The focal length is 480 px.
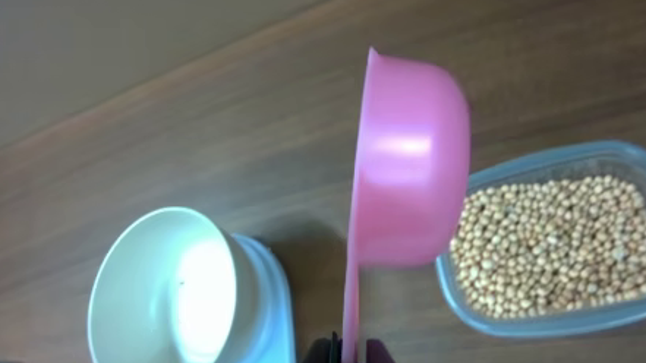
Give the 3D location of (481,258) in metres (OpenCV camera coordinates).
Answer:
(0.112, 0.055, 0.330)

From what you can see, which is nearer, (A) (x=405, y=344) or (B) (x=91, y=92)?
(A) (x=405, y=344)

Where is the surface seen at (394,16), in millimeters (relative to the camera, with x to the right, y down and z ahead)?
(79, -179, 513)

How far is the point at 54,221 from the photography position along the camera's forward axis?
686mm

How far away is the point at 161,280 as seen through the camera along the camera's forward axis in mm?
487

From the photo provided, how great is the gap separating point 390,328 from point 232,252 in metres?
0.153

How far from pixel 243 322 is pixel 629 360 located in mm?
291

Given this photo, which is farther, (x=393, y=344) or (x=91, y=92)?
(x=91, y=92)

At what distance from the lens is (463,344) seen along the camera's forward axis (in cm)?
38.1

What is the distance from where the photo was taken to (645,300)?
27.8 cm

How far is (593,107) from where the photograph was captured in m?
0.387

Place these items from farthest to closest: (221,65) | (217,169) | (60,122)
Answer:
(60,122) > (221,65) > (217,169)

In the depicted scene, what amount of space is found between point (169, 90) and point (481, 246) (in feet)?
1.586

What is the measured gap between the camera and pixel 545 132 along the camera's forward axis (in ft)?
1.314

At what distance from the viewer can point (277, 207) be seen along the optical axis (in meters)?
0.511

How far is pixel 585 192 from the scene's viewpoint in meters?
0.337

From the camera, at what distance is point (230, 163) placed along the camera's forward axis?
56.1 centimetres

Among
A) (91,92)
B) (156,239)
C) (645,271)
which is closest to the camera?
(645,271)

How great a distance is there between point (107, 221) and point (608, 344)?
0.578m

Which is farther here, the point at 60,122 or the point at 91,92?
the point at 60,122

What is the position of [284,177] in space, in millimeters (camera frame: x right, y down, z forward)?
(-40, -4, 517)

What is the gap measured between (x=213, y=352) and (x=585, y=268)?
32.9cm

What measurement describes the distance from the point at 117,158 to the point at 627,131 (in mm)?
601
